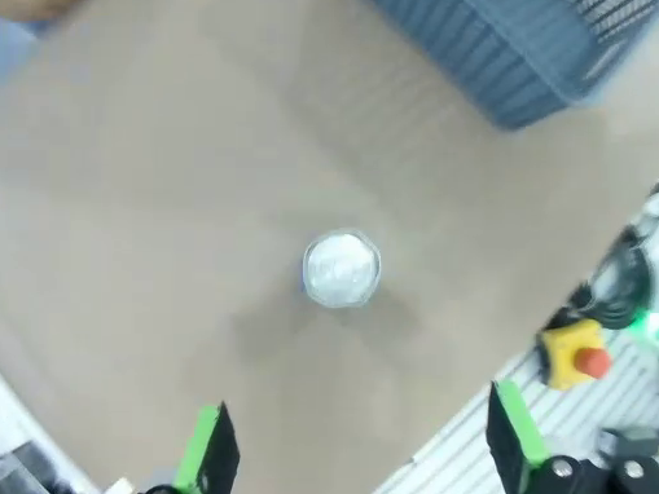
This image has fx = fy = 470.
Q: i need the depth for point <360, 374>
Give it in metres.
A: 0.427
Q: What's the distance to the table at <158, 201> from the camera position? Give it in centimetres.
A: 41.8
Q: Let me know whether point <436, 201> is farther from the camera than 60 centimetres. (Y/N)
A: N.
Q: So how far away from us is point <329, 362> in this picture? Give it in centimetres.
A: 42.5
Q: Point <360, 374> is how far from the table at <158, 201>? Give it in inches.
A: 9.8
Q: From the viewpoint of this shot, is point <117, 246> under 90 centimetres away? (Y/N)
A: Y.
